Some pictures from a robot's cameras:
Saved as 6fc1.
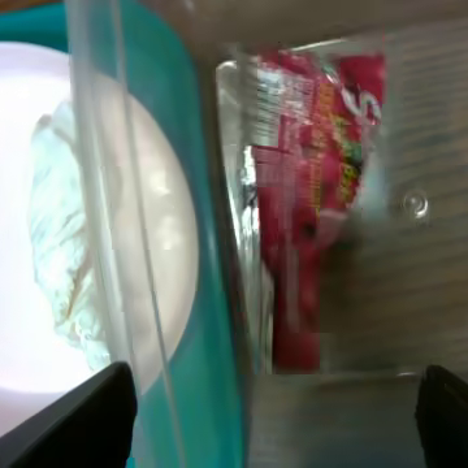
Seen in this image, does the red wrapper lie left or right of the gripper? Right.
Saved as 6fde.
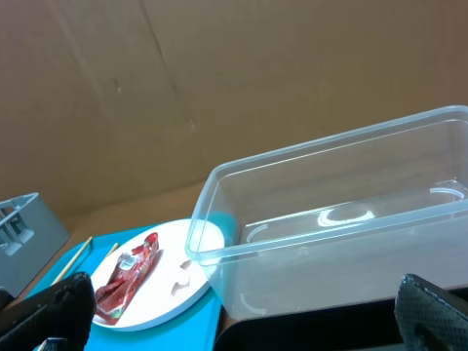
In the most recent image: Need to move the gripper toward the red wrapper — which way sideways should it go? Left.
